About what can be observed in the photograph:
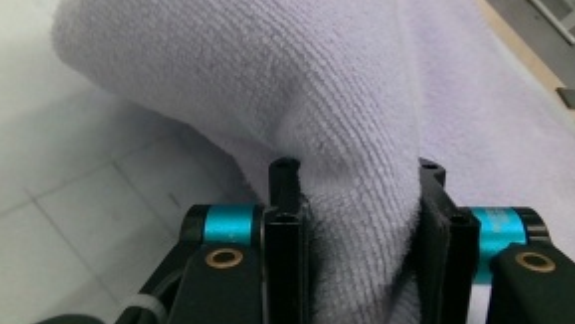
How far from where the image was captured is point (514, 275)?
0.206 ft

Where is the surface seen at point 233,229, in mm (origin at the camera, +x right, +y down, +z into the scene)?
(-9, 12, 77)

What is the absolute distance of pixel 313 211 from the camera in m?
0.078

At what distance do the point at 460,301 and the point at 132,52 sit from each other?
71 mm

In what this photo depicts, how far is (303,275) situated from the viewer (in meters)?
0.073

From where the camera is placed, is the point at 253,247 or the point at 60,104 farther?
the point at 60,104

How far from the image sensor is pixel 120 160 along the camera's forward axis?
0.112 metres

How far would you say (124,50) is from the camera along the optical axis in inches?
3.08

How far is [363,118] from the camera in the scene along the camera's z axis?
75 millimetres

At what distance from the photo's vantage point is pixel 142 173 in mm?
113

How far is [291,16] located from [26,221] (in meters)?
0.071

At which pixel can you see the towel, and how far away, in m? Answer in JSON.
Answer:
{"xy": [307, 60], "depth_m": 0.073}

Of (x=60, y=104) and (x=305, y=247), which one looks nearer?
(x=305, y=247)

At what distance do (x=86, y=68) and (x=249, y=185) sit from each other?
0.176 ft

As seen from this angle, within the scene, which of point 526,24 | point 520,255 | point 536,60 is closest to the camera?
point 520,255

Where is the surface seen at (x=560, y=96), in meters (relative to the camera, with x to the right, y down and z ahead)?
(0.223, -0.054, 0.341)

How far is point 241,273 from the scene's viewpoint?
64 millimetres

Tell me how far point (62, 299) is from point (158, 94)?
0.153ft
